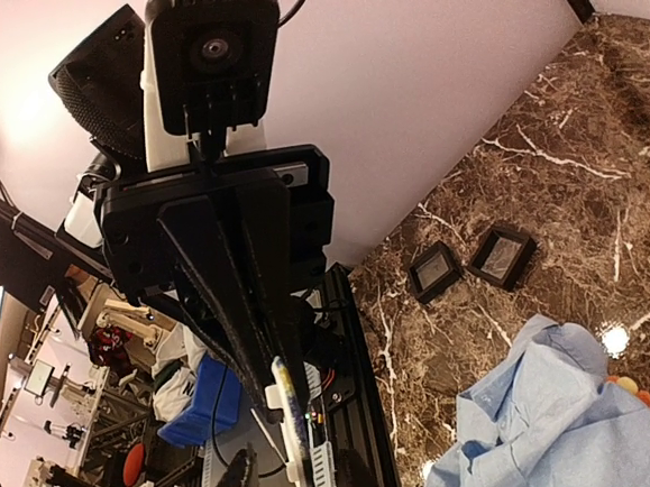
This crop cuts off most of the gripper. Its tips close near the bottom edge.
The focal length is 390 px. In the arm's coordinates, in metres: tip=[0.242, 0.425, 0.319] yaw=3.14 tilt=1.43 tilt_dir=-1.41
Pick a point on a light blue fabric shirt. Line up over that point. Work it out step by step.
Light blue fabric shirt: pixel (558, 455)
Going straight down, the gripper lands at: (305, 467)
Error right in the image ≈ 0.030 m
Error up in the image ≈ 0.028 m
Image right, in the arm's axes = (cos(yaw), sin(yaw)) = (cos(3.14), sin(3.14)) = (-1.000, 0.002)
Image up, in the arm's axes = (-sin(yaw), cos(yaw)) = (-0.002, -1.000)
Move = error right * image right + error up * image up = 0.030 * (-1.000, 0.002) + 0.028 * (-0.002, -1.000) = (-0.030, -0.028) m
Target = tip + move = (0.242, 0.425) + (-0.030, -0.028) = (0.212, 0.397) m
Distance to move = sqrt((-0.030)^2 + (-0.028)^2) = 0.041 m
Lined up before the move (within 0.02 m)? 0.041 >= 0.02, so no
